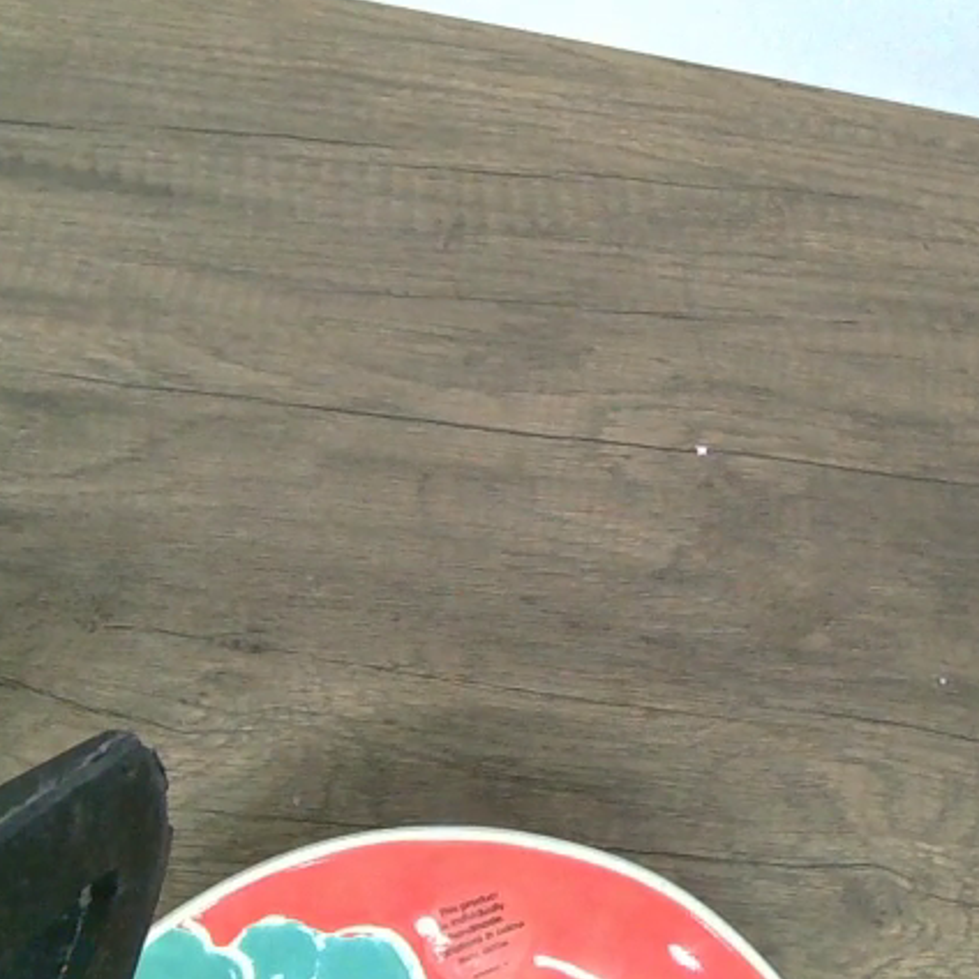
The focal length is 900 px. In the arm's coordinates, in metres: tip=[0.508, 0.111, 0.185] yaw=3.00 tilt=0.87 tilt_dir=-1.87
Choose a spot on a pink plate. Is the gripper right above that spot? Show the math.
Pink plate: at (402, 922)
Going straight down, the gripper lands at: (484, 829)
Error right in the image ≈ -0.017 m
Error up in the image ≈ -0.021 m
Image right, in the arm's axes = (cos(yaw), sin(yaw)) = (cos(3.00), sin(3.00)) = (-0.990, 0.141)
Image up, in the arm's axes = (-sin(yaw), cos(yaw)) = (-0.141, -0.990)
Move = error right × image right + error up × image up = -0.017 × (-0.990, 0.141) + (-0.021) × (-0.141, -0.990) = (0.020, 0.018) m
New position = tip + move = (0.508, 0.111) + (0.020, 0.018) = (0.528, 0.129) m
Length of the move = √(0.020² + 0.018²) = 0.027 m
Lined up (within 0.02 m)? 0.027 ≥ 0.02, so no
